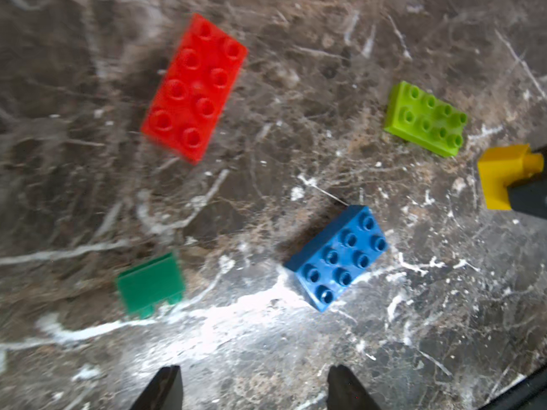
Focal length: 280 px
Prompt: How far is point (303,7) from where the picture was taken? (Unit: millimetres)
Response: 191 mm.

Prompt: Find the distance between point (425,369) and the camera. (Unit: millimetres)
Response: Estimated at 237 mm.

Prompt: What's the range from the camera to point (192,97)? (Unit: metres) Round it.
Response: Around 0.15 m.

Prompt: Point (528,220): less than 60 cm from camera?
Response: Yes

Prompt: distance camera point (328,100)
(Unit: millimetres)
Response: 198 mm.

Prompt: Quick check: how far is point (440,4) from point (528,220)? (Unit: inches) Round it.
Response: Looks like 8 in.

